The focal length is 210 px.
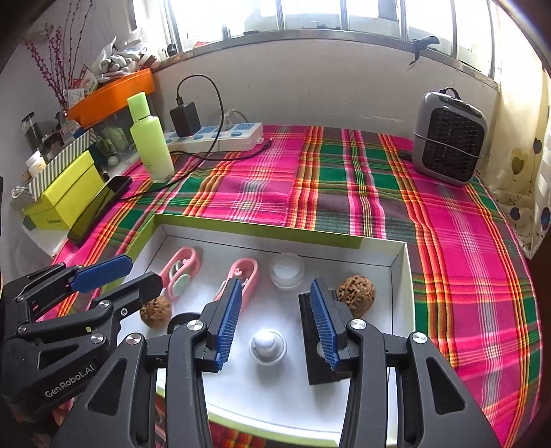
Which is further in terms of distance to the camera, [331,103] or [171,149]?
[331,103]

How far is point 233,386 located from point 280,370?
0.036 meters

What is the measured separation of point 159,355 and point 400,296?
0.156 meters

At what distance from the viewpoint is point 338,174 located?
0.271 meters

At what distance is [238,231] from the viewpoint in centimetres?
18.3

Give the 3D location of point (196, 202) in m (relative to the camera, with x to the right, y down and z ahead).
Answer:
(-0.099, -0.037, 0.258)

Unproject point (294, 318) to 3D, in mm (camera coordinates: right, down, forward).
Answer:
(16, 66, 151)

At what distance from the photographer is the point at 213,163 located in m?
0.325

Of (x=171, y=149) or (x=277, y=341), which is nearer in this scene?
(x=277, y=341)

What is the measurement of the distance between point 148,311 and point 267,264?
0.110 m

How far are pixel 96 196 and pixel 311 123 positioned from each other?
1.658 ft

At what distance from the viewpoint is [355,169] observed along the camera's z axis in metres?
0.277

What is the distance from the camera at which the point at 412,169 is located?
10.69 inches

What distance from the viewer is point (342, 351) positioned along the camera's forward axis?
68mm

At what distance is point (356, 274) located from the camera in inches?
6.64

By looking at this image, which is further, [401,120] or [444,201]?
[401,120]

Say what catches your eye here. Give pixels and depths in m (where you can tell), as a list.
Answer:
- clear round jar (286, 270)
- black block (316, 355): 0.112 m
- small white knobbed cap (267, 344): 0.113 m

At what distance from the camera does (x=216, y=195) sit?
26.2 centimetres
